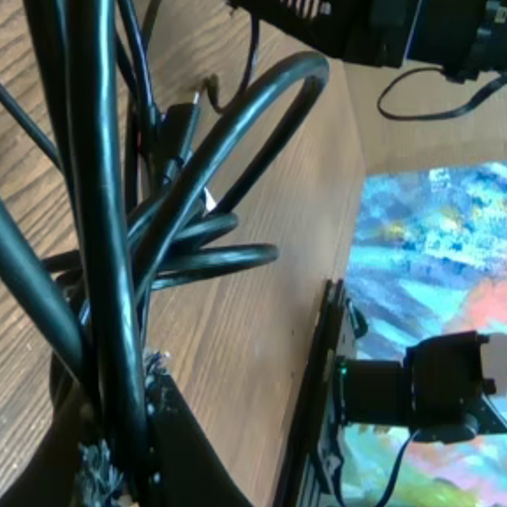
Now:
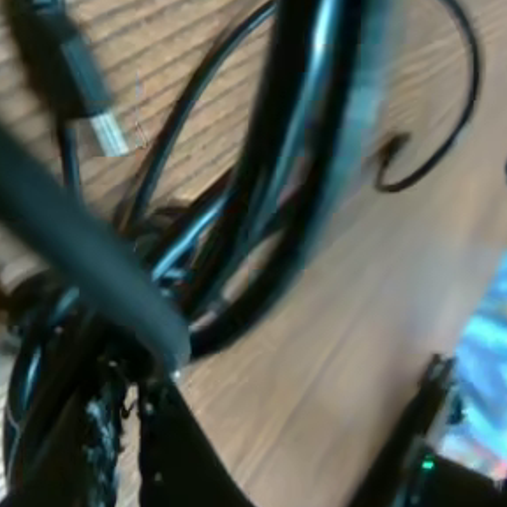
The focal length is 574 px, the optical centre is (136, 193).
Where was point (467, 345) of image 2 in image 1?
[367, 273]
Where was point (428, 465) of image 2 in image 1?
[344, 370]
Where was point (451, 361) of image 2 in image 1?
[341, 282]
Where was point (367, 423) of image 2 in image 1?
[281, 352]
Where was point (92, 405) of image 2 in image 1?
on the gripper
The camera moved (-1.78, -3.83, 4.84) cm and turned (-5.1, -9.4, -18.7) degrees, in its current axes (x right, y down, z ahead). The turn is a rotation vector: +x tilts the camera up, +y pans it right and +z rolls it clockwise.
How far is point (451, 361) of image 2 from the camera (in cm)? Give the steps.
Match in image 1: (341, 282)
Lens distortion: small
Corrected for the turn = (341, 282) rotated by (5.1, 9.4, 18.7) degrees = (414, 315)
Disparity in y = 315 − 361 = -46 px
Pixels from centre = 315 − 193 = 122 px
Depth = (focal length × move down − pixels from centre × move ahead) ÷ disparity = (574 × (-3.83) − 122 × 4.84) ÷ (-46) = (-2198.42 − 590.48) ÷ (-46) = -2788.9 ÷ (-46) = 60.6 cm
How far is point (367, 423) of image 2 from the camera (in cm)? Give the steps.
Match in image 1: (281, 352)
Lens distortion: small
Corrected for the turn = (281, 352) rotated by (5.1, 9.4, 18.7) degrees = (326, 359)
Disparity in y = 359 − 423 = -64 px
Pixels from centre = 359 − 193 = 166 px
Depth = (focal length × move down − pixels from centre × move ahead) ÷ disparity = (574 × (-3.83) − 166 × 4.84) ÷ (-64) = (-2198.42 − 803.44) ÷ (-64) = -3001.86 ÷ (-64) = 46.9 cm
